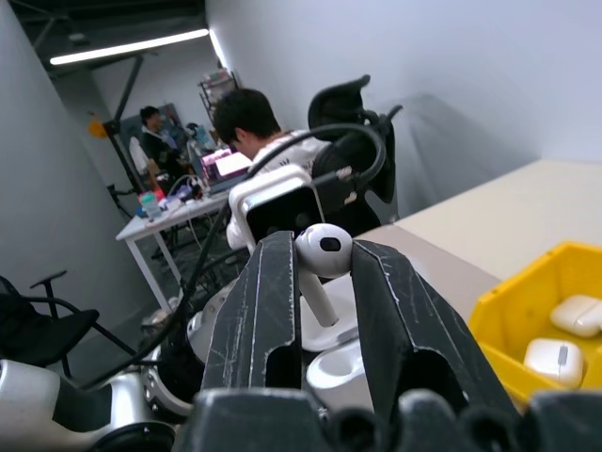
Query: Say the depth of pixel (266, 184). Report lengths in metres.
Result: Around 0.204 metres
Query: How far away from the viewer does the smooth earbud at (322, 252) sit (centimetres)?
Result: Around 9.8 centimetres
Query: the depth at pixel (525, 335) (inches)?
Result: Around 14.3 inches
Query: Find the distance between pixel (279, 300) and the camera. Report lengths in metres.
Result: Around 0.066 metres
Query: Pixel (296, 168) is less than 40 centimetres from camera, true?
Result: Yes
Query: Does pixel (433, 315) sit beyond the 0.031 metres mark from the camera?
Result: Yes
